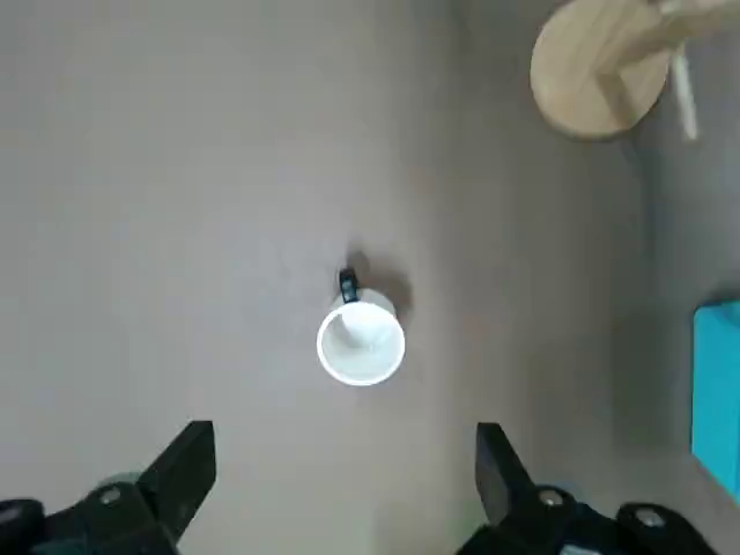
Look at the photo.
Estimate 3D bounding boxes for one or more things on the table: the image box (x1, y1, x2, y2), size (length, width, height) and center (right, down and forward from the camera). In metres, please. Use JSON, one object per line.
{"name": "white mug", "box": [317, 268, 405, 386], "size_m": [0.119, 0.095, 0.074], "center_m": [-0.007, 0.062, 0.530]}

